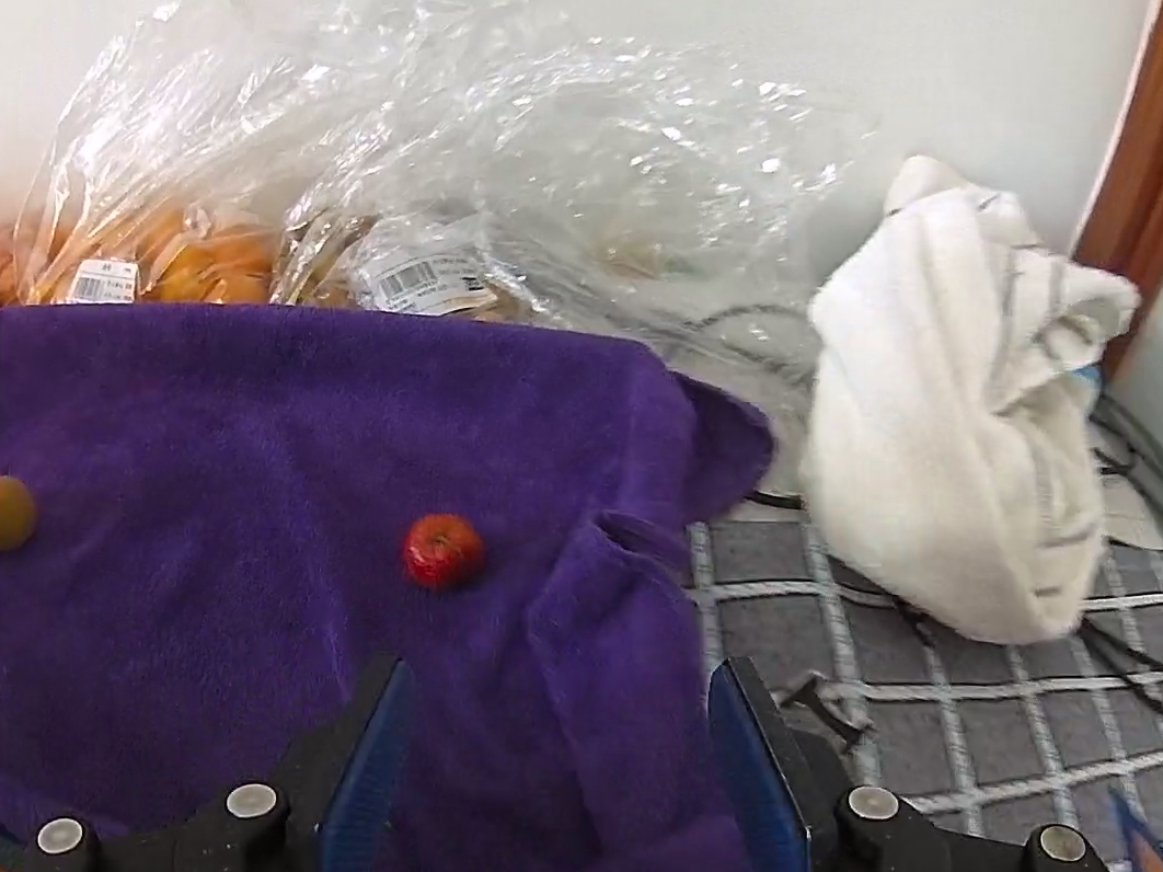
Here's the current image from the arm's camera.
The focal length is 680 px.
Hit the purple towel at <287, 434> from its left side, as seen in the image: would it move toward the picture's middle?
yes
From the viewpoint of someone looking out from the camera, is the white cloth at <966, 434> on their left or right?
right
